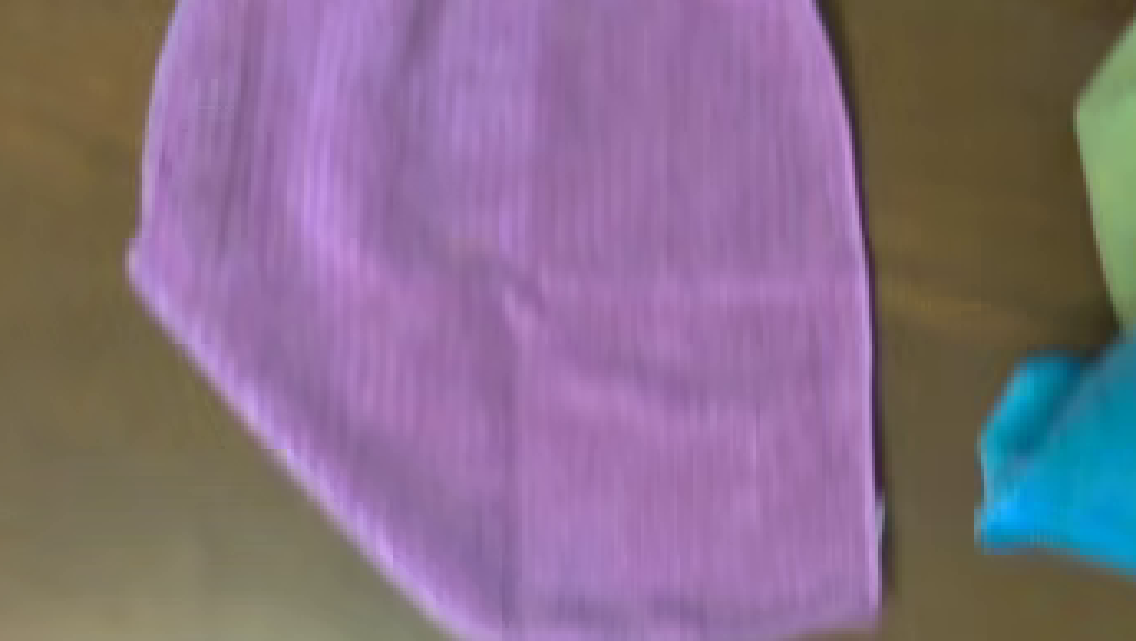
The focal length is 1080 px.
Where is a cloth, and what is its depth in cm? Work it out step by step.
Location: (500, 246)
Edges: (133, 279), (863, 279)
Apparent size = 863 - 133 = 730 px
Actual size: about 29.1 cm
Distance from the camera = focal length * actual size / apparent size = 1080 * 29.1 / 730 = 43.1 cm
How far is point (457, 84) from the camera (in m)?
0.448
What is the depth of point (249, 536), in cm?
40.9
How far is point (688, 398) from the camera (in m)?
0.419
